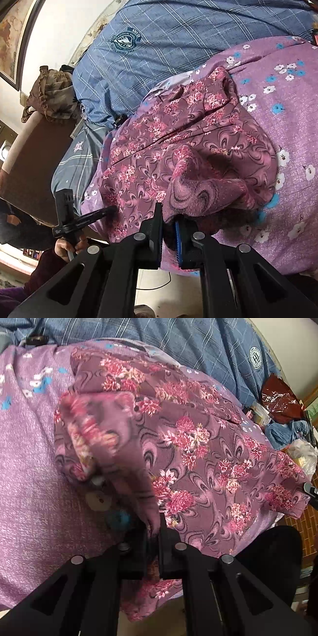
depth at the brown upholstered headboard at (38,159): 703 mm
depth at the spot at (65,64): 866 mm
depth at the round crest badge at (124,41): 473 mm
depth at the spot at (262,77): 235 mm
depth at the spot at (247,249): 57 mm
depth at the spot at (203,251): 61 mm
